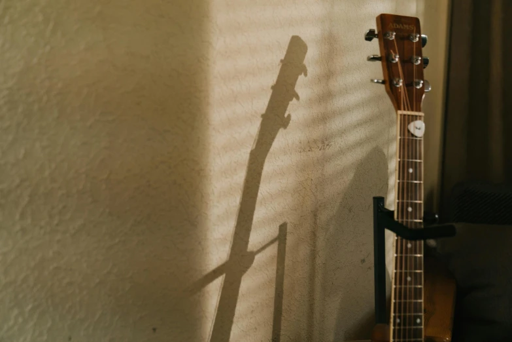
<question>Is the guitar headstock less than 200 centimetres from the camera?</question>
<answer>yes</answer>
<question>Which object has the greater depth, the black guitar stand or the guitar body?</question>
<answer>the guitar body</answer>
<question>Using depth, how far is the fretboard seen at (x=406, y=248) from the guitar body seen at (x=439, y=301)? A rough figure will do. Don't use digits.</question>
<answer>twenty-five centimetres</answer>
